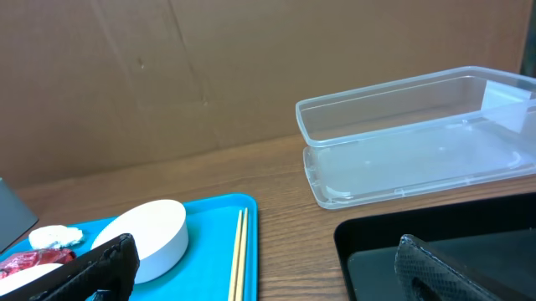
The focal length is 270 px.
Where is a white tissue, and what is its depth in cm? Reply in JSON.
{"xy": [56, 237], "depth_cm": 41.7}
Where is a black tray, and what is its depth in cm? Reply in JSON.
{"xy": [497, 220], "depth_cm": 28.2}
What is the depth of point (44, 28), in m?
0.53
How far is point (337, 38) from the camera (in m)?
0.55
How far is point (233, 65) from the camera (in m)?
0.57
